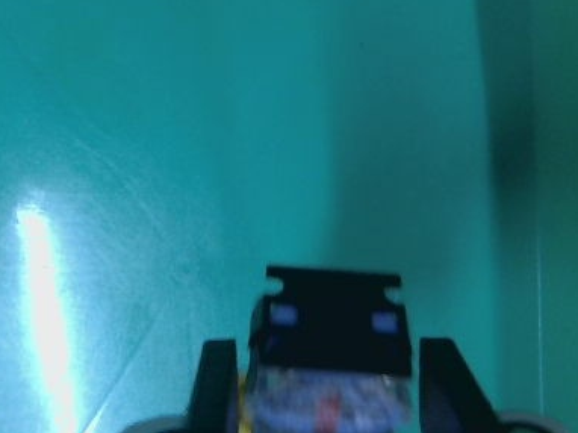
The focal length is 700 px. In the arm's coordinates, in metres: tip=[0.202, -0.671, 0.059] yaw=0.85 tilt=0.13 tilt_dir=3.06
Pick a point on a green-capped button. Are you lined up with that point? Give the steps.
Green-capped button: at (326, 385)
Where the gripper would land: (328, 385)
Error right in the image: about 0.000 m
Error up in the image: about 0.009 m
Image right, in the arm's axes = (cos(yaw), sin(yaw)) = (cos(0.85), sin(0.85)) = (0.660, 0.751)
Image up, in the arm's axes = (-sin(yaw), cos(yaw)) = (-0.751, 0.660)
Move = error right * image right + error up * image up = 0.000 * (0.660, 0.751) + 0.009 * (-0.751, 0.660) = (-0.007, 0.006) m
New position = tip + move = (0.202, -0.671) + (-0.007, 0.006) = (0.195, -0.665) m
Distance to move = sqrt((-0.007)^2 + 0.006^2) = 0.009 m
Lined up (within 0.02 m)? 0.009 < 0.02, so yes
